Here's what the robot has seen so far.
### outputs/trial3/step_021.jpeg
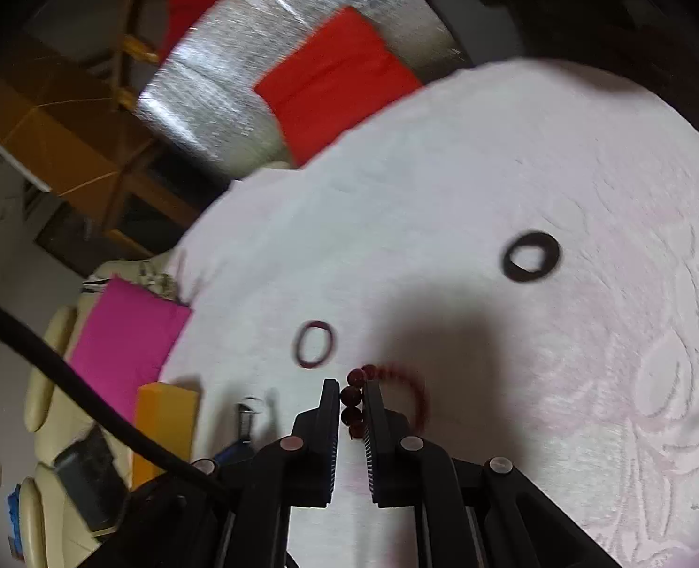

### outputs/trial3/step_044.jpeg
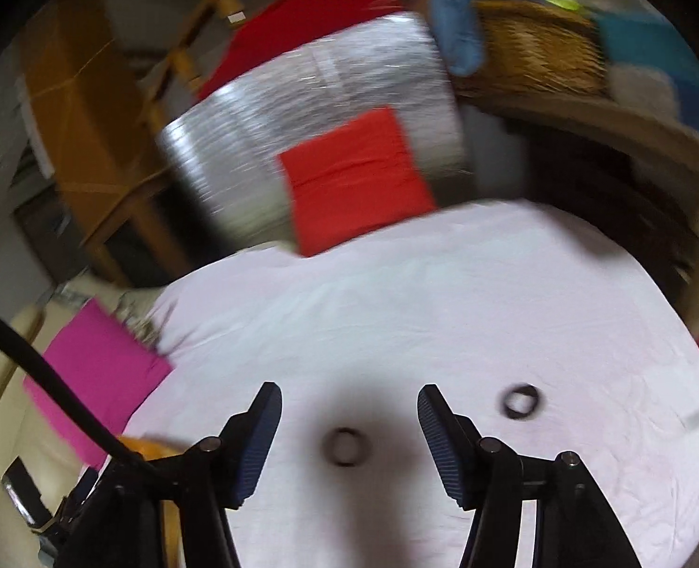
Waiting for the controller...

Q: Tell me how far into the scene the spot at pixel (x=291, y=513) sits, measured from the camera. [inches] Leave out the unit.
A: 9.4
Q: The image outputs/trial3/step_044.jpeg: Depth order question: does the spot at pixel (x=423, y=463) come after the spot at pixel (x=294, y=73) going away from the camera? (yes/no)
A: no
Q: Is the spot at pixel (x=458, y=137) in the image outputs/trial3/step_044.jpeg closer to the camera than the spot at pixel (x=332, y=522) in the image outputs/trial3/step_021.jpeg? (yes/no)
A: no
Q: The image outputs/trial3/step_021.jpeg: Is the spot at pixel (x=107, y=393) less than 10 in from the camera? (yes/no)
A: no
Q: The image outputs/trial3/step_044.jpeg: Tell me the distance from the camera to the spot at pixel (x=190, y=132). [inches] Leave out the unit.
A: 33.3
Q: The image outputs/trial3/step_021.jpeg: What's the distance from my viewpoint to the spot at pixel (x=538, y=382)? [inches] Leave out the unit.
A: 5.5
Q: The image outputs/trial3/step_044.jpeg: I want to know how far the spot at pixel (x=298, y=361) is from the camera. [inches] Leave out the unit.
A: 17.1
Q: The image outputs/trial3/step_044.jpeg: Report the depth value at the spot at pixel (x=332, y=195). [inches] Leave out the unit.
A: 32.3
